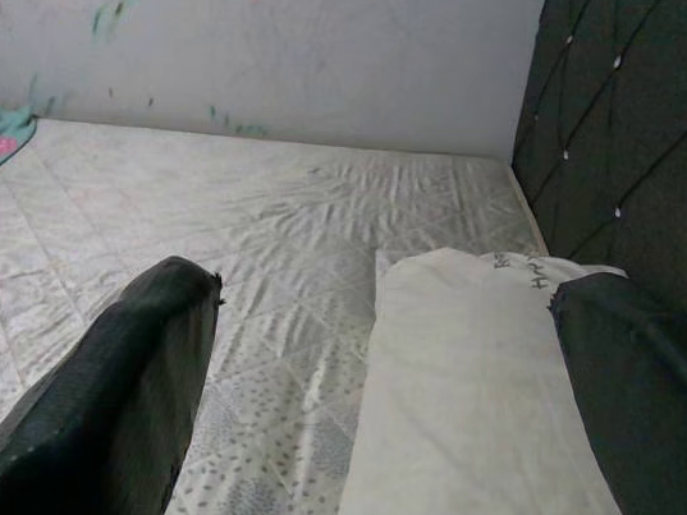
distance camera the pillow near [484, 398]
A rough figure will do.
0.43 m or so.
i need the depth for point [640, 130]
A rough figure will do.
Looks like 0.64 m.
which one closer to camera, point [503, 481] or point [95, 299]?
Going with point [503, 481].
